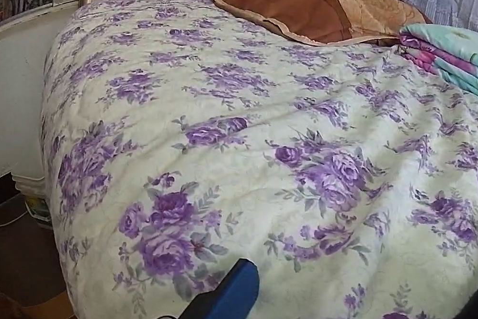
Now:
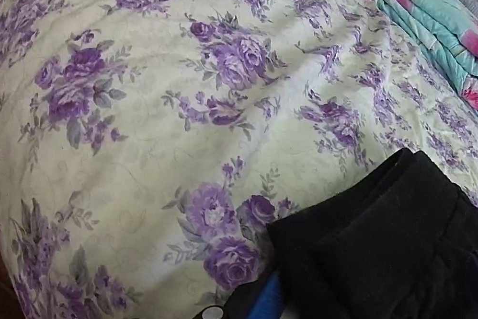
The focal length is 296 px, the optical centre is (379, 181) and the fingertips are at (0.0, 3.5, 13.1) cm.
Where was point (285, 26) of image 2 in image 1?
[370, 129]
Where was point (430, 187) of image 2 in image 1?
out of view
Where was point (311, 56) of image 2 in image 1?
[406, 156]
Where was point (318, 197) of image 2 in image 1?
[454, 304]
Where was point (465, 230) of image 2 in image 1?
out of view
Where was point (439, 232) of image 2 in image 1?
out of view
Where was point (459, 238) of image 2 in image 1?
out of view
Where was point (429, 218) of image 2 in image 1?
out of view
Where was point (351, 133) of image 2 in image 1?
[469, 226]
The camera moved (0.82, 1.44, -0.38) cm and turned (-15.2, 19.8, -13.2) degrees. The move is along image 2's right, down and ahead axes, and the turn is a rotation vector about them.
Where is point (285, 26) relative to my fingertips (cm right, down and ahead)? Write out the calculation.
Match in image 1: (370, 129)
Lens distortion: too large to triangulate
Depth ≈ 20.5 cm
Right of the camera ≈ -7.5 cm
Down from the camera ≈ -12.4 cm
From the fingertips = (right, down, depth) - fingertips = (-7.5, -12.4, 20.5) - (0.0, 3.5, 13.1) = (-7.5, -15.9, 7.4) cm
Between the fingers? no
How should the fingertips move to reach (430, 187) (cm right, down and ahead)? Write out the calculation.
Match in image 1: out of view, so can't triangulate
Depth ≈ 17.1 cm
Right of the camera = (x - centre x) × depth / focal length = (430 - 379) × 17.1 / 296 = 2.9 cm
Down from the camera = (y - centre y) × depth / focal length = (187 - 181) × 17.1 / 296 = 0.3 cm
From the fingertips = (right, down, depth) - fingertips = (2.9, 0.3, 17.1) - (0.0, 3.5, 13.1) = (2.9, -3.2, 4.0) cm
Between the fingers? no
